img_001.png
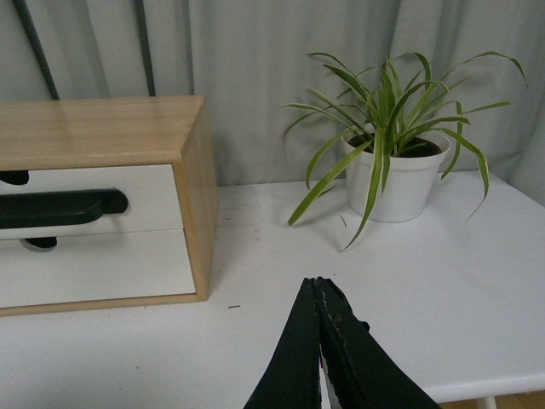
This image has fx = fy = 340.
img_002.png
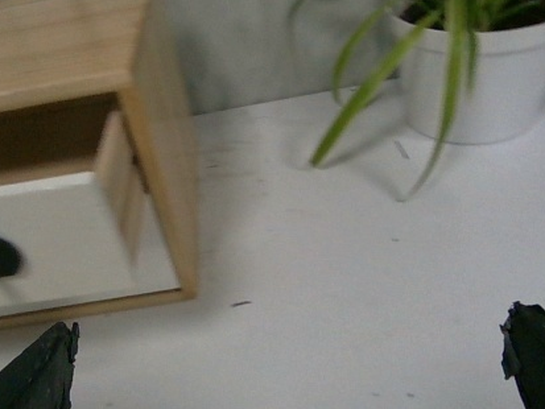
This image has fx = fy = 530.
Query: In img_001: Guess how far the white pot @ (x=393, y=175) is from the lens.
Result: around 586 mm
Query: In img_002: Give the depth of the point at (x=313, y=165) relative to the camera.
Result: around 625 mm
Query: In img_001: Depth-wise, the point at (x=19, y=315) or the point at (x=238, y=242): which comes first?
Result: the point at (x=19, y=315)
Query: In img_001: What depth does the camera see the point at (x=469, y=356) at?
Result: around 404 mm
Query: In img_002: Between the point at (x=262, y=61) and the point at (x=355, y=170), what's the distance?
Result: around 216 mm
